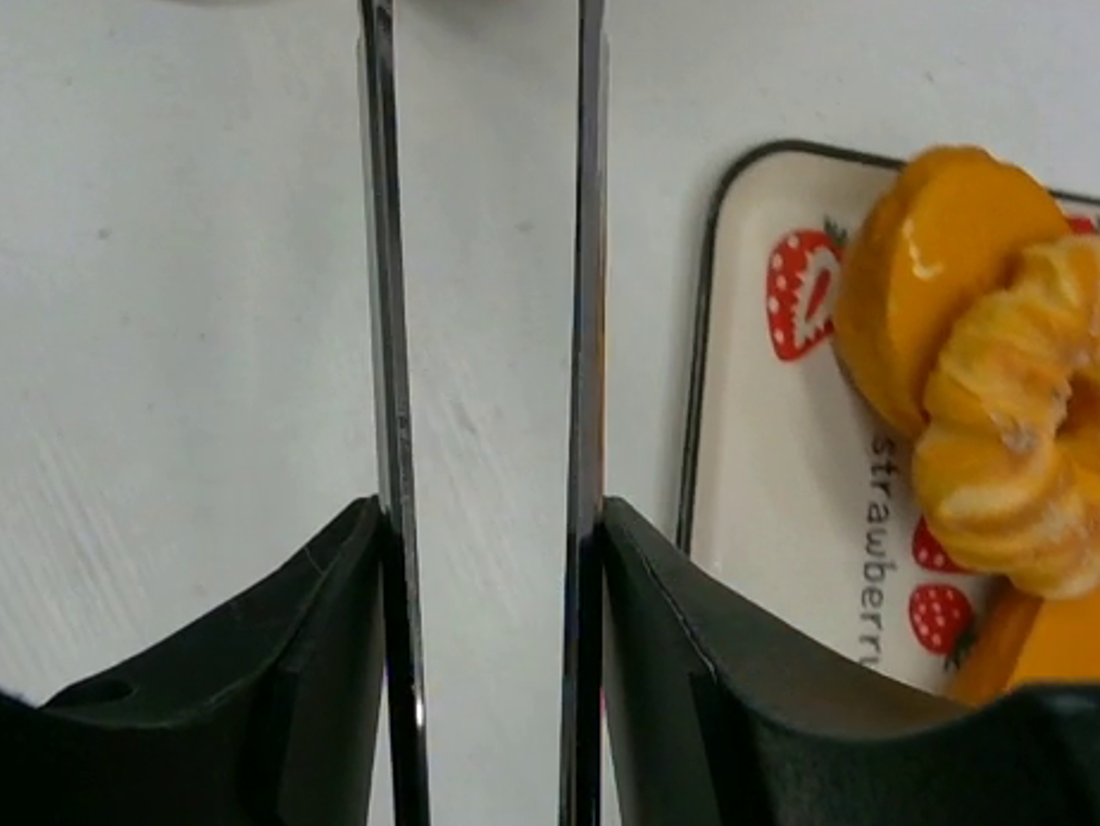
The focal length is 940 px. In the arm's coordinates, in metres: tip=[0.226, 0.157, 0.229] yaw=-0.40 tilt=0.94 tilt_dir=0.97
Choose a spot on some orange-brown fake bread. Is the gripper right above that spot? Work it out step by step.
Orange-brown fake bread: pixel (939, 241)
Spot straight below the gripper: (351, 453)
Error right in the image ~ 0.208 m
Error up in the image ~ 0.078 m
Image right, in the arm's axes = (cos(yaw), sin(yaw)) = (cos(-0.40), sin(-0.40)) = (0.921, -0.389)
Image up, in the arm's axes = (-sin(yaw), cos(yaw)) = (0.389, 0.921)
Move = error right * image right + error up * image up = 0.208 * (0.921, -0.389) + 0.078 * (0.389, 0.921) = (0.222, -0.009) m
New position = tip + move = (0.226, 0.157) + (0.222, -0.009) = (0.448, 0.148) m
Distance to move = sqrt(0.222**2 + (-0.009)**2) = 0.222 m
Lined up (within 0.02 m)? 0.222 >= 0.02, so no
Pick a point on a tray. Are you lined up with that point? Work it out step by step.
Tray: pixel (801, 515)
Spot straight below the gripper: (351, 453)
Error right in the image ~ 0.194 m
Error up in the image ~ -0.029 m
Image right, in the arm's axes = (cos(yaw), sin(yaw)) = (cos(-0.40), sin(-0.40)) = (0.921, -0.389)
Image up, in the arm's axes = (-sin(yaw), cos(yaw)) = (0.389, 0.921)
Move = error right * image right + error up * image up = 0.194 * (0.921, -0.389) + (-0.029) * (0.389, 0.921) = (0.167, -0.102) m
New position = tip + move = (0.226, 0.157) + (0.167, -0.102) = (0.393, 0.055) m
Distance to move = sqrt(0.167**2 + (-0.102)**2) = 0.196 m
Lined up (within 0.02 m)? 0.196 >= 0.02, so no
